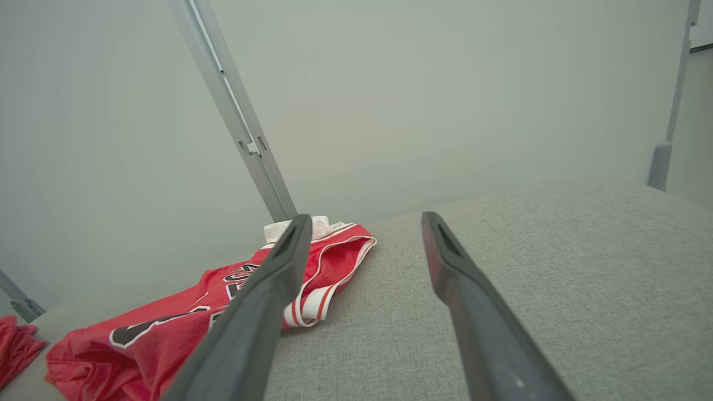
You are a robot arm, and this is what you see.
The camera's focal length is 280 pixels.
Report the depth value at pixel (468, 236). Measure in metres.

0.333 m

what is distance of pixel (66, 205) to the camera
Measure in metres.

0.735 m

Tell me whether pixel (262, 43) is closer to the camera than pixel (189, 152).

yes

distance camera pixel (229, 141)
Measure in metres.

0.662 m

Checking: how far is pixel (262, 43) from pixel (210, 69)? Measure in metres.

0.130 m

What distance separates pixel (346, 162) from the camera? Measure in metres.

0.679 m

